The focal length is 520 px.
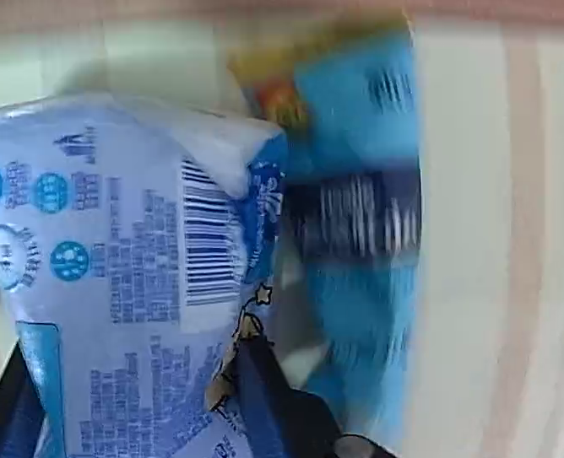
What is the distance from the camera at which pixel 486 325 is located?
0.170 m

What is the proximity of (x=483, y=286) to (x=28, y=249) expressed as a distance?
142mm

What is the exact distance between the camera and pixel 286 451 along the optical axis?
83 millimetres

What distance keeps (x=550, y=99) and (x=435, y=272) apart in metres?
0.072

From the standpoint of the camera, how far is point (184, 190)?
0.094 meters

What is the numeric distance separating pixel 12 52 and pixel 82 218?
7.9 cm

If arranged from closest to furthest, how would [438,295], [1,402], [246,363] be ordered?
[1,402] → [246,363] → [438,295]

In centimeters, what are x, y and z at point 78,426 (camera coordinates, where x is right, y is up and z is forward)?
(-4.0, -4.1, 9.5)

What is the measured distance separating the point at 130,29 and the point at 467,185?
0.373ft

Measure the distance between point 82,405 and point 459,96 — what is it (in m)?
0.136

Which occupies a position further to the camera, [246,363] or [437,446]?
[437,446]

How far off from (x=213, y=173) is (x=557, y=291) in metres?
0.142

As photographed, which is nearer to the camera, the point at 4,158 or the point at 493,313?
the point at 4,158

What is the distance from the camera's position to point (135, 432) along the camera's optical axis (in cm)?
10.0

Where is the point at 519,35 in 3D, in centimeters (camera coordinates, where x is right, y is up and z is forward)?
(8.3, 6.2, 15.3)

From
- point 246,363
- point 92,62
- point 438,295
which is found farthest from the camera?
point 438,295

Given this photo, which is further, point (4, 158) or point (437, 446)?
point (437, 446)

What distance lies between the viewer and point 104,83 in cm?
13.7

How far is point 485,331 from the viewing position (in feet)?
0.557

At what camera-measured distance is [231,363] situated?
4.37 inches

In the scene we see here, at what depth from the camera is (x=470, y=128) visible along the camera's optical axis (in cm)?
15.7

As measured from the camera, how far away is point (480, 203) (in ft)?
0.534

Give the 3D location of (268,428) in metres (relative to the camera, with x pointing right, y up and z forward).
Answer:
(-0.001, -0.037, 0.093)
